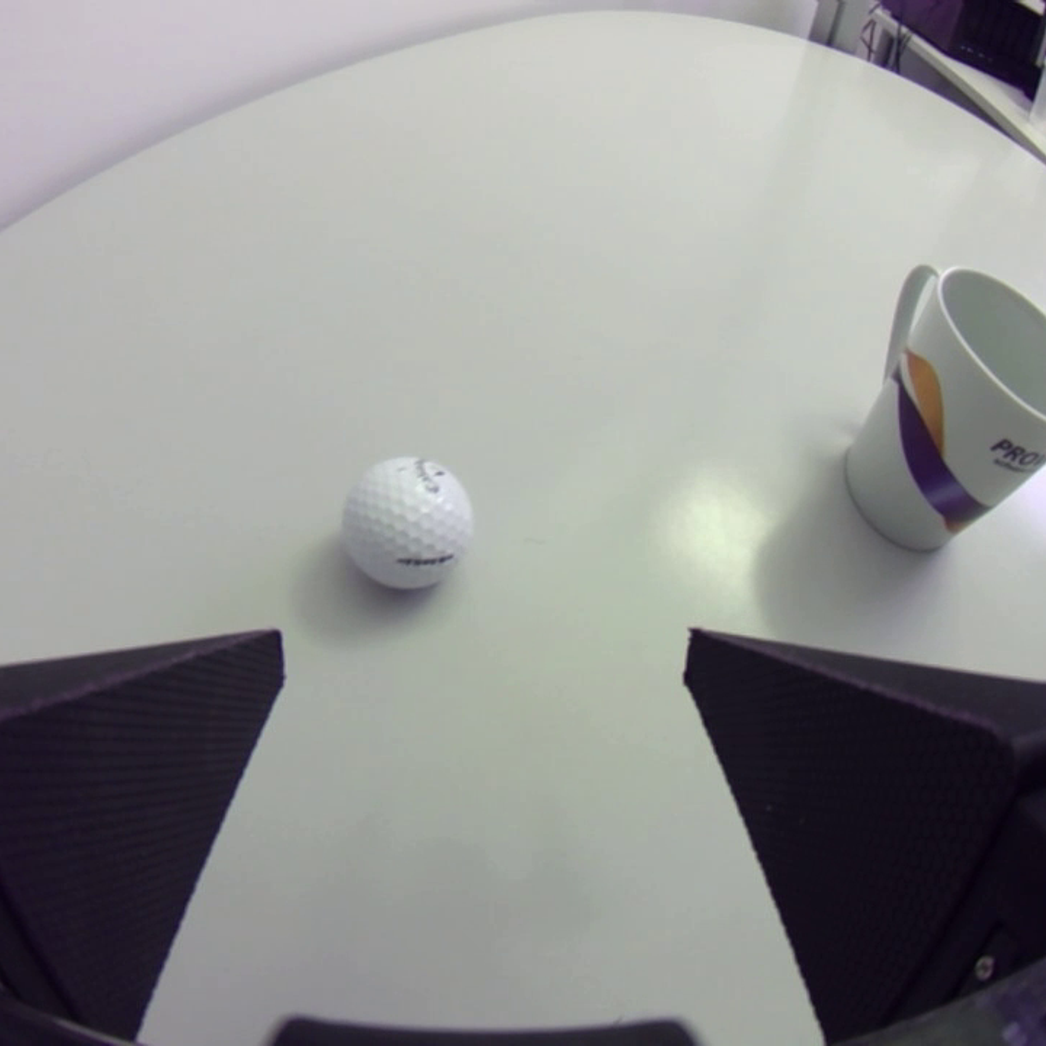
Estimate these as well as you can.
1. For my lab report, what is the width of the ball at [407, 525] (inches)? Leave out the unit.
1.6
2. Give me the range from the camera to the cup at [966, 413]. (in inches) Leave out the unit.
7.1
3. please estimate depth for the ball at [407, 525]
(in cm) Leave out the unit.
19.9
